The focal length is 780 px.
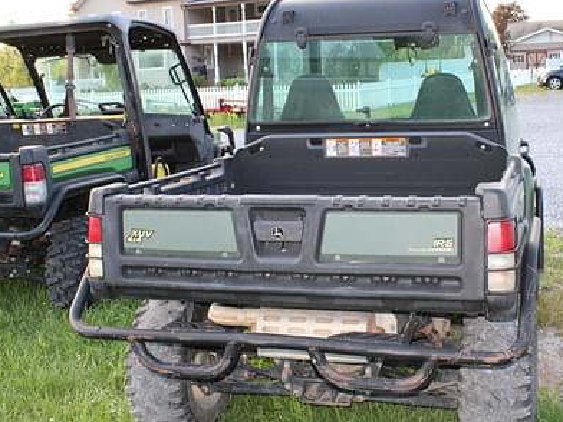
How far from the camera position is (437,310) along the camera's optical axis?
2.80 metres

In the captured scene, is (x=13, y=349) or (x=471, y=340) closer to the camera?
(x=471, y=340)

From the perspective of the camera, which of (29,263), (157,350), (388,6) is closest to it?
(157,350)

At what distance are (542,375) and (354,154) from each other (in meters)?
1.61

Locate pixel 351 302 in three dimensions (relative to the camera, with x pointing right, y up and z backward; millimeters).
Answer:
(257, -337, -2891)

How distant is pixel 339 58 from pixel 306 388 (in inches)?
89.0

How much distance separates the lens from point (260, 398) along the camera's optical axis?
415 cm

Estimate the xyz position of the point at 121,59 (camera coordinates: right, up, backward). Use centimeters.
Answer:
(-123, 117, -617)

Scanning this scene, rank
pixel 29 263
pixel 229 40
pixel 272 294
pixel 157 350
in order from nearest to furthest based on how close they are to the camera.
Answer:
pixel 272 294 < pixel 157 350 < pixel 29 263 < pixel 229 40

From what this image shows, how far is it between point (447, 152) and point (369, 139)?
425mm

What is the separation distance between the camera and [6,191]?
527 cm

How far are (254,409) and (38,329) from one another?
1.94m

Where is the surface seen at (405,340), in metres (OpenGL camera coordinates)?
(0.49, -0.52, -3.10)

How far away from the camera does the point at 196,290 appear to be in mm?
3122

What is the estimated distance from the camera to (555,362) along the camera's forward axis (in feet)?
14.4

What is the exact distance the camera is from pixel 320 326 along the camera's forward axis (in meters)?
3.20

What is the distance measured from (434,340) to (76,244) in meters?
3.01

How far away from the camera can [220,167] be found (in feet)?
14.3

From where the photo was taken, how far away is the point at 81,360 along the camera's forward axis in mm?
4715

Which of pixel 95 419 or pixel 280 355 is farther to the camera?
pixel 95 419

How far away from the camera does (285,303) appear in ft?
9.88

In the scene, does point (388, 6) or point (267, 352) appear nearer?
point (267, 352)

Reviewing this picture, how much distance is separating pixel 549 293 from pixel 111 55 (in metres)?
4.05
